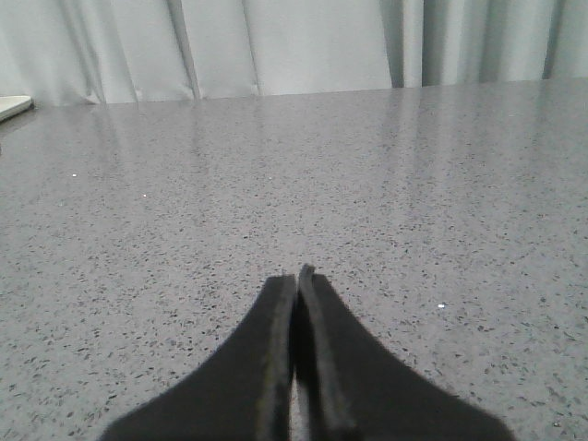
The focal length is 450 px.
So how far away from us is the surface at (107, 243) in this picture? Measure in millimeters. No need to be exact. Close to 309 mm.
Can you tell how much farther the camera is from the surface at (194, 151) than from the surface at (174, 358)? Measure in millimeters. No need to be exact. Estimated 254 mm.
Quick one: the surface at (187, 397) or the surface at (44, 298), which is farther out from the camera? The surface at (44, 298) is farther.
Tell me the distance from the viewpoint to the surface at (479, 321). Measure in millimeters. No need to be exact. 219 mm.
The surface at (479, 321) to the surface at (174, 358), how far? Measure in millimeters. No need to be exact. ~144 mm
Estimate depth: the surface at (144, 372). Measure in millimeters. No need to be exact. I'd estimate 205 mm.
